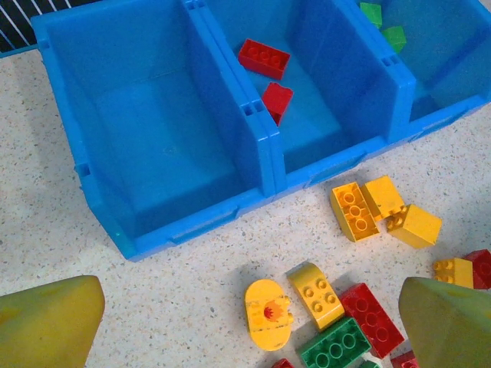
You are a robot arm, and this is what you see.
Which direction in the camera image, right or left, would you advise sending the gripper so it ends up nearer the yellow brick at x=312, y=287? Right
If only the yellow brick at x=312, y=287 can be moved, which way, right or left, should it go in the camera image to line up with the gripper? Left
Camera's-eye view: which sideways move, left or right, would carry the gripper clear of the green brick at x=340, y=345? Left
